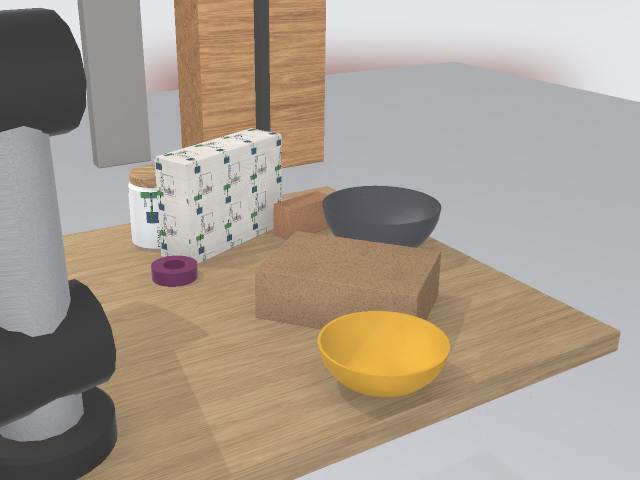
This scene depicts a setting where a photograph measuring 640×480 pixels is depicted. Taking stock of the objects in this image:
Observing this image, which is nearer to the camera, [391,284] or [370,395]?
[370,395]

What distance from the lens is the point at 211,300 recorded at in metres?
1.025

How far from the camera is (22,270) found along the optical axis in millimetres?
632

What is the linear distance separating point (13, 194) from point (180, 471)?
11.20 inches

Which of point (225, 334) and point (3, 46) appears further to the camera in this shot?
point (225, 334)

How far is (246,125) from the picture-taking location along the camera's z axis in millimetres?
3818

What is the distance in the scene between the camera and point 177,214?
110.7 centimetres

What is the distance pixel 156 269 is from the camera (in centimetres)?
106.7

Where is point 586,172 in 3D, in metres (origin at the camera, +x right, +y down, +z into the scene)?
(1.358, -0.344, 4.011)

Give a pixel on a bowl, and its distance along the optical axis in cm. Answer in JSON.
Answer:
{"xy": [383, 352], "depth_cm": 88.7}

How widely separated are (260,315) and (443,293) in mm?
251

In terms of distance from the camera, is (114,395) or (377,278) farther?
(377,278)

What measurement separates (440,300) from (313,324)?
0.184 m

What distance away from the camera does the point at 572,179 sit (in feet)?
12.787

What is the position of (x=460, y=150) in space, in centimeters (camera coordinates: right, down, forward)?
(78.0, -49.7, 437.1)

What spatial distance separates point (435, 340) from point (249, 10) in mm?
3042

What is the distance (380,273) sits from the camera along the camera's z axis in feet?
3.123

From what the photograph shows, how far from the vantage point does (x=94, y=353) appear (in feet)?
2.254
